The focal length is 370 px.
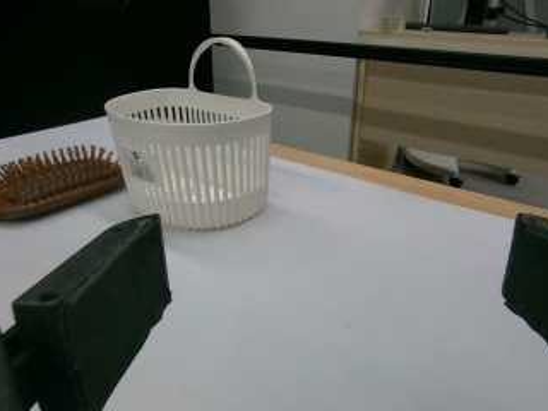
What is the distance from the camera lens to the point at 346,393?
194 mm

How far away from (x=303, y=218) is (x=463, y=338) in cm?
18.0

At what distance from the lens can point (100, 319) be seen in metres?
0.068

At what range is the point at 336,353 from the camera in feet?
0.711

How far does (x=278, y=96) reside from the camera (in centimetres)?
165.7

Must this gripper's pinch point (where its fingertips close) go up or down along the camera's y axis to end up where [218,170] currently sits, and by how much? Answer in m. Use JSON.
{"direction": "up", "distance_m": 0.036}

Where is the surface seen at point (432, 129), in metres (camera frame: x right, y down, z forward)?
(0.602, -0.289, 1.369)

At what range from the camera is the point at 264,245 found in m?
0.321

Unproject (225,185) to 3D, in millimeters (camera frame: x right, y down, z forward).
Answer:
(-41, -17, 327)

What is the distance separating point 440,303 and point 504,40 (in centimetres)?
120.3

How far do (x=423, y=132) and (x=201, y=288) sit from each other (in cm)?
133.2

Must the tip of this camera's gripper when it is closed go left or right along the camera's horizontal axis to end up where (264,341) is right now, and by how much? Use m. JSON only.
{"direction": "left", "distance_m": 0.023}

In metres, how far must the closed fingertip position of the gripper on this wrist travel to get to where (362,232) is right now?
0.237

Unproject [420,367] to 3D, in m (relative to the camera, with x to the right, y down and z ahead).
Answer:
(0.084, 0.093, 0.207)

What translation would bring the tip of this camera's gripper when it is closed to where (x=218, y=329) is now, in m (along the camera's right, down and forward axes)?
(-0.052, 0.072, 0.126)

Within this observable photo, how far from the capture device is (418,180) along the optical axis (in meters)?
0.493

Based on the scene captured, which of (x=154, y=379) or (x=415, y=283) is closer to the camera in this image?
(x=154, y=379)

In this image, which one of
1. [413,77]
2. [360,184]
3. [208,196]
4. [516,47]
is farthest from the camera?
[413,77]

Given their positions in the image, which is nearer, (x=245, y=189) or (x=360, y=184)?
(x=245, y=189)

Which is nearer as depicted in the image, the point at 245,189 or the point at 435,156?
the point at 245,189

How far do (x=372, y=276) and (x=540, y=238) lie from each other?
0.213 meters

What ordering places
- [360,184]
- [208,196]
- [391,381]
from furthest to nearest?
[360,184], [208,196], [391,381]

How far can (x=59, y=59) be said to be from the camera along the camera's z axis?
1390 millimetres

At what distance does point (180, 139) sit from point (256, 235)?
0.104 metres

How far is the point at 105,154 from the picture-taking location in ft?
1.709

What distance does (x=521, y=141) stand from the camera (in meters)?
1.211

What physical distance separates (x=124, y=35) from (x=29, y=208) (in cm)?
139.1
